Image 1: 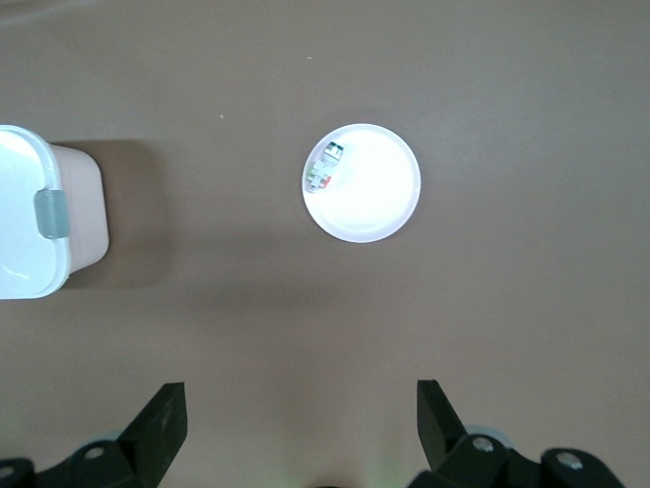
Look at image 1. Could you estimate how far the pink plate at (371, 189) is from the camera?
~24.8 inches
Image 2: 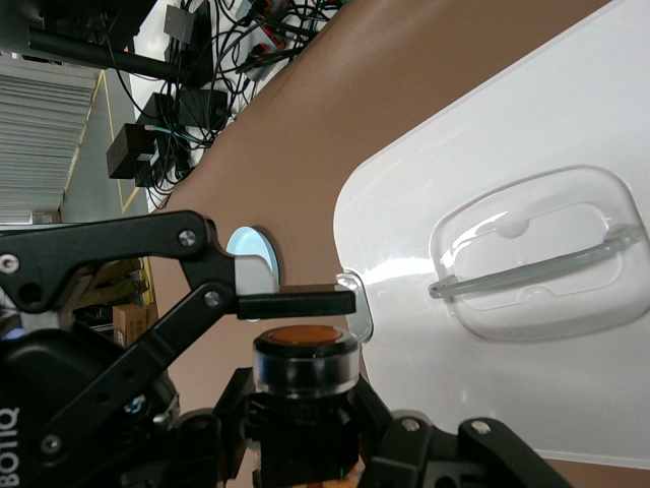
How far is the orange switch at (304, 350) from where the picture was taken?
~4.9 inches
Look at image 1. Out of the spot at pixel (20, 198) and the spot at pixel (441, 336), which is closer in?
the spot at pixel (20, 198)
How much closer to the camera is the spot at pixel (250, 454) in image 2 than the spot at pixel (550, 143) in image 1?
11.7 inches
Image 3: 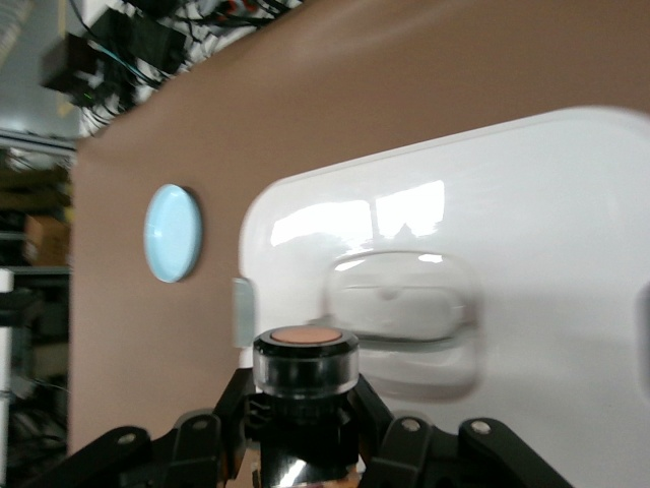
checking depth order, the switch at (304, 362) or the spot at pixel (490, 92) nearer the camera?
the switch at (304, 362)
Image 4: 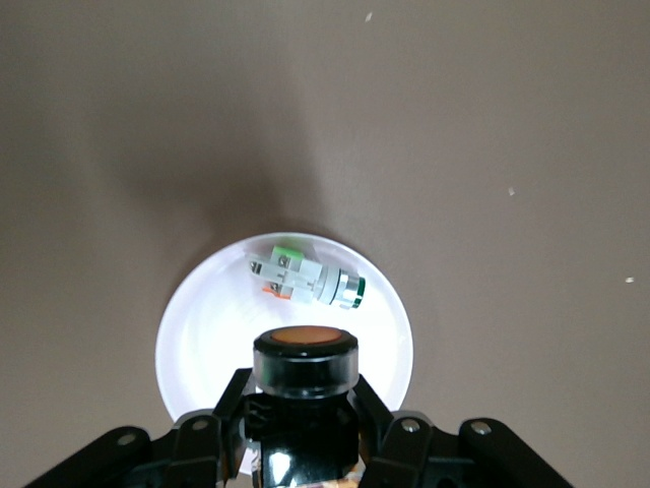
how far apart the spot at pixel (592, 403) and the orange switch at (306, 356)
~12.9 inches
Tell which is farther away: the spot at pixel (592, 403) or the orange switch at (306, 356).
the spot at pixel (592, 403)
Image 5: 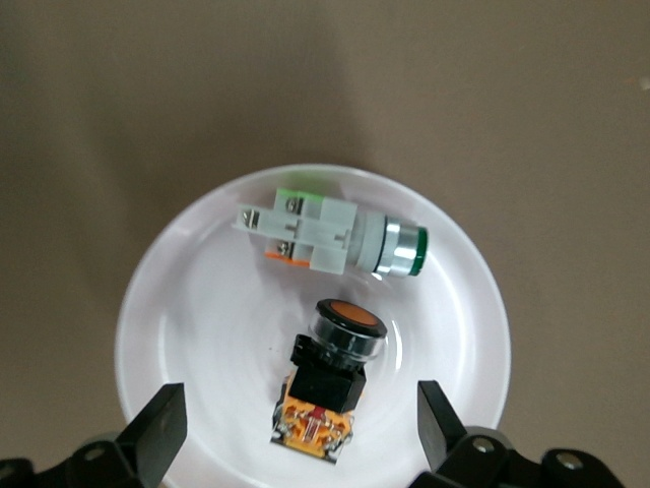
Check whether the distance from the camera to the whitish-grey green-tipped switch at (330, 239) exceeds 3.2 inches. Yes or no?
yes
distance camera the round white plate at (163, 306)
~7.5 inches
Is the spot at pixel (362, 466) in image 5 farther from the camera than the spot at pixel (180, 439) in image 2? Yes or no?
yes
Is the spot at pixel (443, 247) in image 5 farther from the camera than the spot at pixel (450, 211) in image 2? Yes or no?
no
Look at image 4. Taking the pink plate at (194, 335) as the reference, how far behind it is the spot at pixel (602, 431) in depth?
~1.8 inches
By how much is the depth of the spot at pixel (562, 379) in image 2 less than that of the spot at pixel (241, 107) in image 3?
15.9 inches
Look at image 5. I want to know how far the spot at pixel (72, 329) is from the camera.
~7.8 inches
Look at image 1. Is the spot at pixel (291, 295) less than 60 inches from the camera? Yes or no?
yes
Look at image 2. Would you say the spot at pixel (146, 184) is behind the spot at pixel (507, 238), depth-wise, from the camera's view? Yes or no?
yes
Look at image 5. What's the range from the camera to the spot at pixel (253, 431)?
~7.9 inches
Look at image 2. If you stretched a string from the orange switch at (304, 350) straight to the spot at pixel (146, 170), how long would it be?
~44.6 inches
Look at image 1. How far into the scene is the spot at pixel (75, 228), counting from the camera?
~22.7 inches
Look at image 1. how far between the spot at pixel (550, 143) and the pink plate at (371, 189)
~11.1 inches
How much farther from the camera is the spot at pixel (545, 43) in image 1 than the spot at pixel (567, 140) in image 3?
14.7 inches
